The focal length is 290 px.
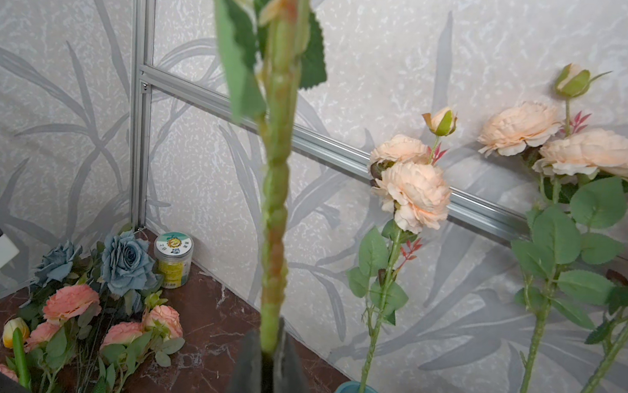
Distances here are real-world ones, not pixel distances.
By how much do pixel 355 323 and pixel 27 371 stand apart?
536mm

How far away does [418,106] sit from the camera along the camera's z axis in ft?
1.474

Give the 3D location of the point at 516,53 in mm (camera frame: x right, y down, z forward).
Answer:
(240, -164, 393)

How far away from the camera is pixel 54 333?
0.406 metres

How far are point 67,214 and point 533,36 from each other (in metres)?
0.872

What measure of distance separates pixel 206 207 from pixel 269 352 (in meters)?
0.636

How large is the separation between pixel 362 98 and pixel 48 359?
0.604 metres

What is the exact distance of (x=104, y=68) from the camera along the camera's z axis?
53.8 cm

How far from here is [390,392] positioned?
60.7cm

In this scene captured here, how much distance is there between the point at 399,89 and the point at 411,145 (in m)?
0.123

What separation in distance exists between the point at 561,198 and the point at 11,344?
77.9 centimetres

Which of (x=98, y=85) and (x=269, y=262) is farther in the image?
(x=98, y=85)

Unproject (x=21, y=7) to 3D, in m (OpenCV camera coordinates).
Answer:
(-0.475, -0.287, 0.386)

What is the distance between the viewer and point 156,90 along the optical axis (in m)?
0.621

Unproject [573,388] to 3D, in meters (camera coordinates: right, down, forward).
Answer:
(0.353, 0.245, 0.494)

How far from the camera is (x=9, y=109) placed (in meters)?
0.423

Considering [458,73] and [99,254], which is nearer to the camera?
[458,73]

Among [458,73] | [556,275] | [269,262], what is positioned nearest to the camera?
[269,262]

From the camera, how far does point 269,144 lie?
7.0 cm

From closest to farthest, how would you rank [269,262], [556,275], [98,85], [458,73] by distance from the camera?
1. [269,262]
2. [556,275]
3. [458,73]
4. [98,85]

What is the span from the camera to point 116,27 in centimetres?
52.7

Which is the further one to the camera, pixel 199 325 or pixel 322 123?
pixel 199 325

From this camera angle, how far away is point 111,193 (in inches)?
26.44
